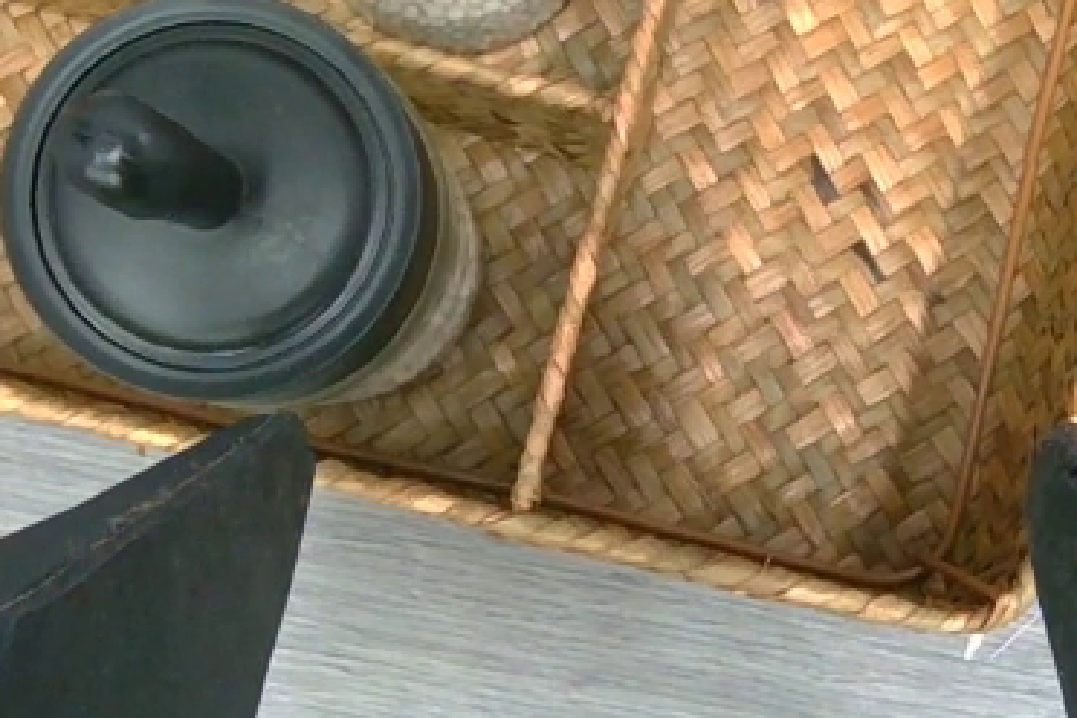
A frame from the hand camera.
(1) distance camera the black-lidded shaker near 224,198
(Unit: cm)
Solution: About 17.2 cm.
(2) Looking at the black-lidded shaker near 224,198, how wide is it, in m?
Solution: I'd estimate 0.062 m.
